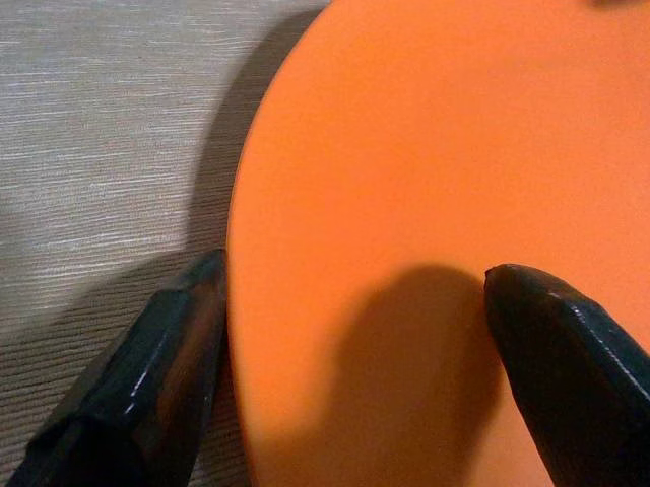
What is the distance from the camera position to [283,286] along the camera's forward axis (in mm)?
90

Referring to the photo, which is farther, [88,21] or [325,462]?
[88,21]

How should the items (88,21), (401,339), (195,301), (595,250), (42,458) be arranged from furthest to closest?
(88,21), (595,250), (401,339), (195,301), (42,458)

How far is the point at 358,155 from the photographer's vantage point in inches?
4.35

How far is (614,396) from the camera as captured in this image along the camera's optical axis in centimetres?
6.2

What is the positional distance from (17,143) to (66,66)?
35mm

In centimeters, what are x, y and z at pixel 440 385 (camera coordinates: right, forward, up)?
(2.5, 9.4, -3.2)

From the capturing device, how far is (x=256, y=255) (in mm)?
92

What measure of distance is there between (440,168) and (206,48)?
95mm

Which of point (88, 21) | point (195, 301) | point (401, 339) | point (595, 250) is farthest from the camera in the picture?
point (88, 21)

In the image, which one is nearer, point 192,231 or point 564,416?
point 564,416

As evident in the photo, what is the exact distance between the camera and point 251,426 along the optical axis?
0.077 m

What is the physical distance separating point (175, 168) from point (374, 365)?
0.076 m

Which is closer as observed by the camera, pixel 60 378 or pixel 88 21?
pixel 60 378

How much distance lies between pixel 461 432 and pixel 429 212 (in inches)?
2.13

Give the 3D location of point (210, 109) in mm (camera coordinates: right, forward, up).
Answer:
(-38, 130, 44)

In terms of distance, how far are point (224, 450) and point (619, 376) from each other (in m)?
0.070

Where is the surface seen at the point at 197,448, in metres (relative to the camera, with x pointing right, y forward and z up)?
(-0.024, 0.073, -0.036)

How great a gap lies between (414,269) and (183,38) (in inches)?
4.68

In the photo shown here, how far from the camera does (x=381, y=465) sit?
8.3 centimetres

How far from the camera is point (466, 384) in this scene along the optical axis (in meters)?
0.095

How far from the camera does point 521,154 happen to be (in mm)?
126

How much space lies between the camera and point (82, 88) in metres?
0.126
